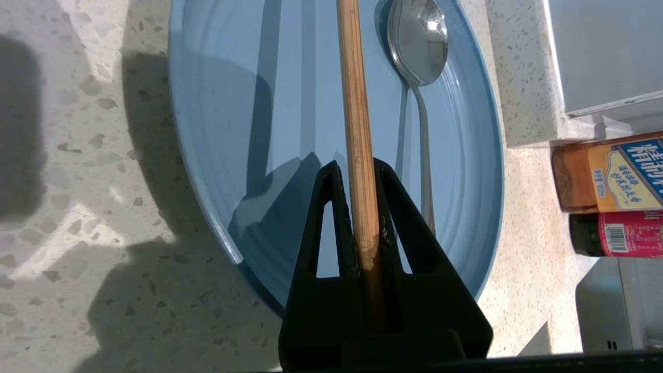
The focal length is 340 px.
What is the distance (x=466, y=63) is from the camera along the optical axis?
0.210 meters

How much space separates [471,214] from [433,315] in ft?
0.490

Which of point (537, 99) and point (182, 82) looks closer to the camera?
point (182, 82)

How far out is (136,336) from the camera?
0.101 meters

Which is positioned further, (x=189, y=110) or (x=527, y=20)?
(x=527, y=20)

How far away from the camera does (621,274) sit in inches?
24.52

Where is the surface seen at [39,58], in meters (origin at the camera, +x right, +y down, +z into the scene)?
(-0.080, -0.037, 0.093)

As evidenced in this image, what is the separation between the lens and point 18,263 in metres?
0.085

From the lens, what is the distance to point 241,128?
12.1cm

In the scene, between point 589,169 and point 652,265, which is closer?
point 589,169

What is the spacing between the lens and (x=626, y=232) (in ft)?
1.145

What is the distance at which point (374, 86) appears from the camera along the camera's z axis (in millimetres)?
175

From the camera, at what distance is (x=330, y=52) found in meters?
0.157

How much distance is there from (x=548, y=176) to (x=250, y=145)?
354 millimetres

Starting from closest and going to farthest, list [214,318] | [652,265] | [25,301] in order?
1. [25,301]
2. [214,318]
3. [652,265]

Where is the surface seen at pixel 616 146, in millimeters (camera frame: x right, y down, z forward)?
(283, -44, 328)

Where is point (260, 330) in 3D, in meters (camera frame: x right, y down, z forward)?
(-0.026, 0.053, 0.127)

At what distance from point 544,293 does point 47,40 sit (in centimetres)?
38.2

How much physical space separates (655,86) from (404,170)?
0.203 meters

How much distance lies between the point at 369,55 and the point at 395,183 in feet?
0.307

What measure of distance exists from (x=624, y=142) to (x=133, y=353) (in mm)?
426

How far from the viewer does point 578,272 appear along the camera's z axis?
393 millimetres

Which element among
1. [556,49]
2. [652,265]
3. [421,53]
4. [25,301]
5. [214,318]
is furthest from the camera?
[652,265]
